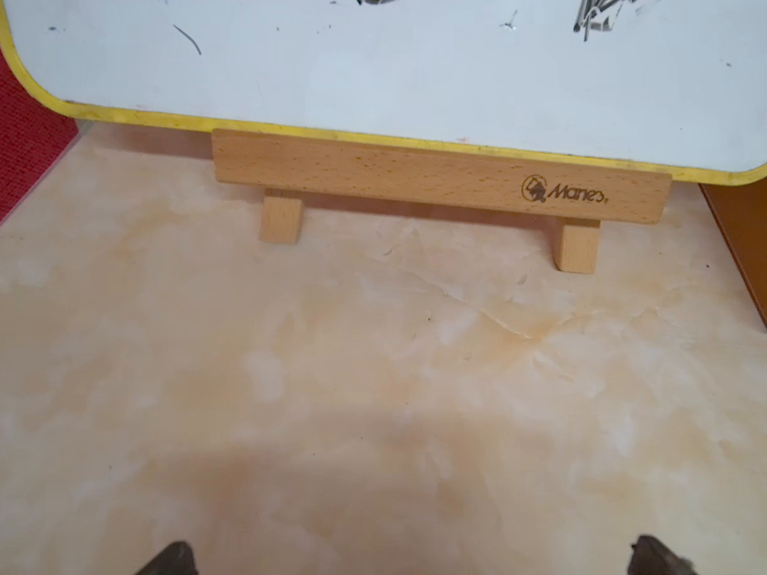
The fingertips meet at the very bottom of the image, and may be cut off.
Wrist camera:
Q1. What is the depth gap between the gripper fingertips and the light wooden stand at pixel (295, 167), along the approach direction only in millimetres?
A1. Depth-wise, along the approach, the light wooden stand at pixel (295, 167) lies in front of the fingers by 124 mm.

Q2. The light wooden stand at pixel (295, 167): left or right of the hand?
A2. To reach the light wooden stand at pixel (295, 167), the hand has to go left.

